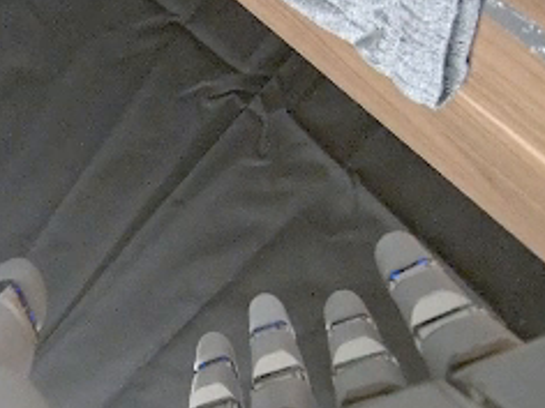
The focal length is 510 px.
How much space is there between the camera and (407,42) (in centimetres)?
32.3

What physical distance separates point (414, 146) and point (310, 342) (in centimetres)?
18.9

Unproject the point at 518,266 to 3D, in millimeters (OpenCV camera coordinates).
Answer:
(208, 57, 535)

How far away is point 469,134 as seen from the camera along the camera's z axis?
0.423m

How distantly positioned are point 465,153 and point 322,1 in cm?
16.1

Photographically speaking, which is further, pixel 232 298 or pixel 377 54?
pixel 232 298

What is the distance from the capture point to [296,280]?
21.07 inches

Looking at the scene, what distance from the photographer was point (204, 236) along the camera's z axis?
54.1 cm

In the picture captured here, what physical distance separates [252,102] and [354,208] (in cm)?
13.9

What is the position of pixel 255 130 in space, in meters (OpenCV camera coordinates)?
(-0.022, -0.066, 0.550)

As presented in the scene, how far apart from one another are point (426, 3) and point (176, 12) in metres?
0.339

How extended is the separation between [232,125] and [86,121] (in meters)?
0.160

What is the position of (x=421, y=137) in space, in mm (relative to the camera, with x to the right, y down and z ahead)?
(116, -46, 499)

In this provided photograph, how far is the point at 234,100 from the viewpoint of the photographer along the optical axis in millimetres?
554

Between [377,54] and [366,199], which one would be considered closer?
[377,54]

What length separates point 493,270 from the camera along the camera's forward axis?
535 mm

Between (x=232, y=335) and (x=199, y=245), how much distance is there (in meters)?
0.093

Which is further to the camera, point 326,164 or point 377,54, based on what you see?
point 326,164

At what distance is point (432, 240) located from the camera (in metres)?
0.538

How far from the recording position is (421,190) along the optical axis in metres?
0.543

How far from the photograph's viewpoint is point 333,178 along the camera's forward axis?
544mm
